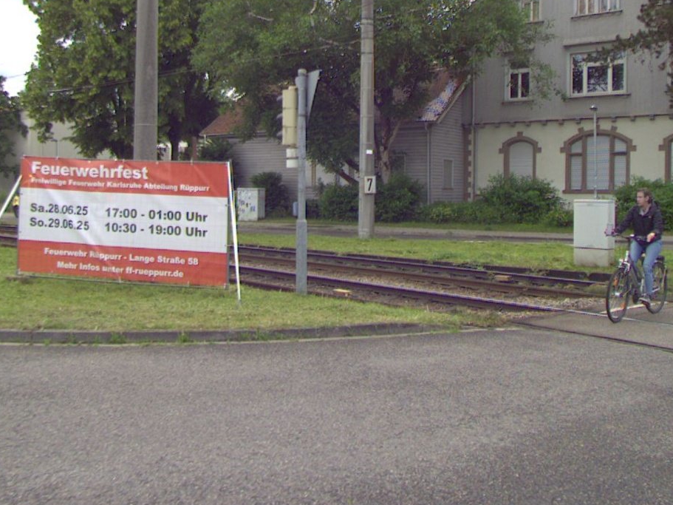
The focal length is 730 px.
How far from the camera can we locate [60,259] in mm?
11013

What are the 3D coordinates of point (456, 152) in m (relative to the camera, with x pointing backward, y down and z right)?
(-36.79, -4.79, 5.90)

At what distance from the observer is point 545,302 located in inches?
462

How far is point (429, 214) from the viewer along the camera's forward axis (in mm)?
32411

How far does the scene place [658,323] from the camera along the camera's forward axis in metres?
9.57

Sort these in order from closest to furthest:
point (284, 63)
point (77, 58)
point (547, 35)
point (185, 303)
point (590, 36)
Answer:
point (185, 303) → point (547, 35) → point (284, 63) → point (590, 36) → point (77, 58)

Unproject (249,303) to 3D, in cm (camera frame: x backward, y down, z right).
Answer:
(-898, 60, -107)

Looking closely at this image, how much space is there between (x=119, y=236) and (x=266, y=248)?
10.0 m

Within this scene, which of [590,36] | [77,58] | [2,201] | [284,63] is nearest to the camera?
[2,201]

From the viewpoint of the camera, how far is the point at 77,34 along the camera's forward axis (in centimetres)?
4479

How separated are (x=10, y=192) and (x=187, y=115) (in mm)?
39171

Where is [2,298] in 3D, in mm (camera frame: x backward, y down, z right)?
(-8631, 542, -4032)

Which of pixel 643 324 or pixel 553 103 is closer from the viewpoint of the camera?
pixel 643 324

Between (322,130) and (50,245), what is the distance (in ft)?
75.4

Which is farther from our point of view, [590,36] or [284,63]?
[590,36]

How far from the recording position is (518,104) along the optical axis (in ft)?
117

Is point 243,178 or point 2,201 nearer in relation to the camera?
point 2,201

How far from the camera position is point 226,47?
31335 mm

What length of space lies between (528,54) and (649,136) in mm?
6645

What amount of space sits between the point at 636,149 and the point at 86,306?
29.9 m

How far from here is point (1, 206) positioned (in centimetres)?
1064

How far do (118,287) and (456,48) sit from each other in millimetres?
22837

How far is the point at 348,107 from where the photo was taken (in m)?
36.1
